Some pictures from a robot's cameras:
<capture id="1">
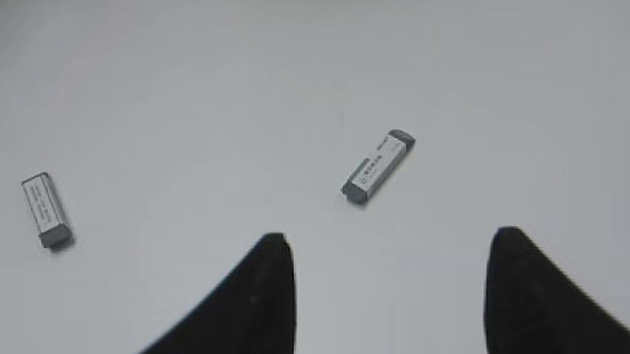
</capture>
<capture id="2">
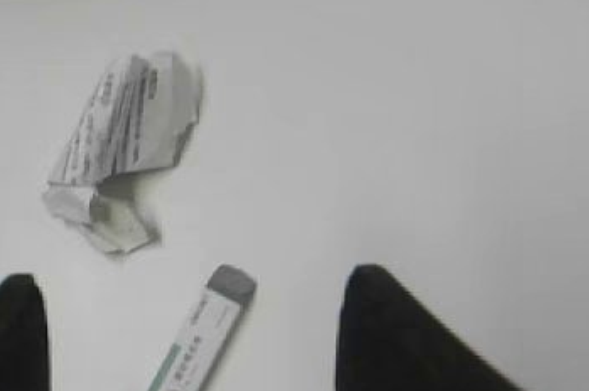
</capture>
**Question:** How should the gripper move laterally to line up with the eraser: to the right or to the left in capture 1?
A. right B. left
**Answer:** B. left

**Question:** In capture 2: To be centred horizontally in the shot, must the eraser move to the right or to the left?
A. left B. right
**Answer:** B. right

